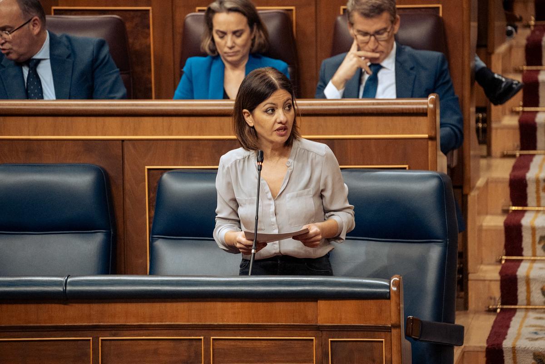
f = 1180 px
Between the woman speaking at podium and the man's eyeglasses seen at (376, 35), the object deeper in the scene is the man's eyeglasses.
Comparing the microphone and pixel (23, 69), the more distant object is pixel (23, 69).
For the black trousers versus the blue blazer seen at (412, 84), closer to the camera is the black trousers.
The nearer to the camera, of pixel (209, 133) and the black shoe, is pixel (209, 133).
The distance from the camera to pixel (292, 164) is 3.34 metres.
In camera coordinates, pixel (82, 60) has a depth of 4.41 metres.
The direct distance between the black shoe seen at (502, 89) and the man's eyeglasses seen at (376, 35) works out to 0.76 metres.
